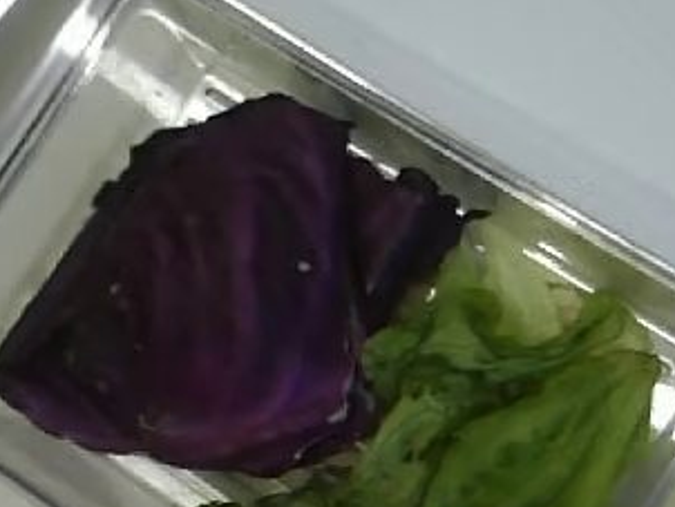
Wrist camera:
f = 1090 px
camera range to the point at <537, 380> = 28.3 centimetres
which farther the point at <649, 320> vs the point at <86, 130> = the point at <86, 130>
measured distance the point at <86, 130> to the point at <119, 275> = 6.9 centimetres
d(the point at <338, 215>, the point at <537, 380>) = 6.9 centimetres
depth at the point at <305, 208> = 29.3 centimetres
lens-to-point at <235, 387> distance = 28.5 centimetres
